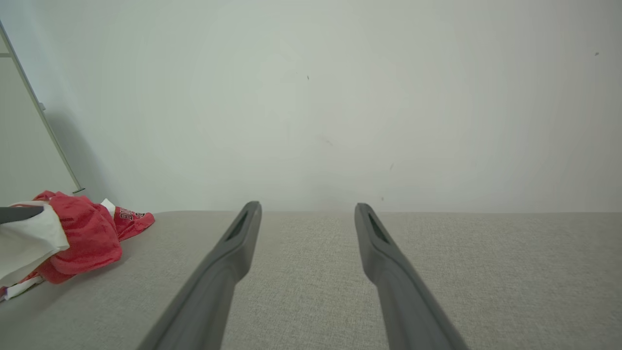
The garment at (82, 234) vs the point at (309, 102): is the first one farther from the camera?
nope

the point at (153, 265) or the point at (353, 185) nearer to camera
the point at (153, 265)

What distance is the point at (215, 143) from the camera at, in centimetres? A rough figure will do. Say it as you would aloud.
seventy-five centimetres

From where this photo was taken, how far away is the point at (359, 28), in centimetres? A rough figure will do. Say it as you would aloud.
fifty centimetres

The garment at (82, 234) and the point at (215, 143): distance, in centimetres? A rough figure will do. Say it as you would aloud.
forty-five centimetres

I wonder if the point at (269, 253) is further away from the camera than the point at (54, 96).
nope

